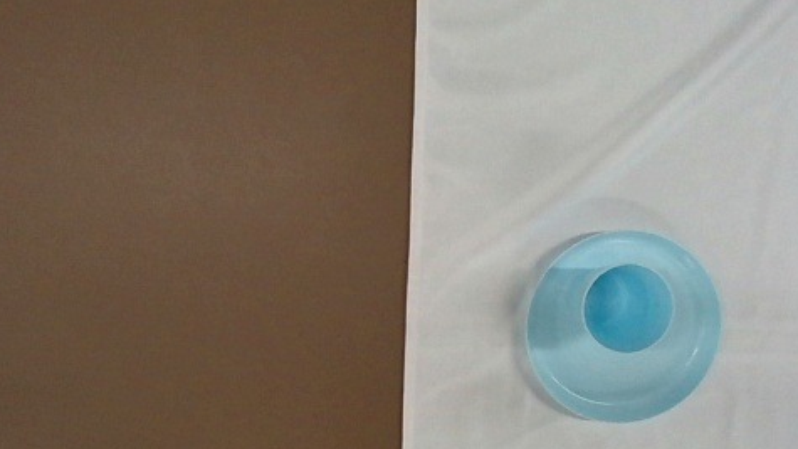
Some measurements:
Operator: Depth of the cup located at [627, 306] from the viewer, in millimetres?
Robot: approximately 605 mm
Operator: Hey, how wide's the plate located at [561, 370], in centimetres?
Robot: approximately 19 cm
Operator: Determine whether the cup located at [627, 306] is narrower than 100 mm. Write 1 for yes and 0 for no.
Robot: 0
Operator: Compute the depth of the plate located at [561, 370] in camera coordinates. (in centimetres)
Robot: approximately 63 cm
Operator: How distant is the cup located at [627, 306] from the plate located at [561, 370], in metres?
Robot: approximately 0.09 m
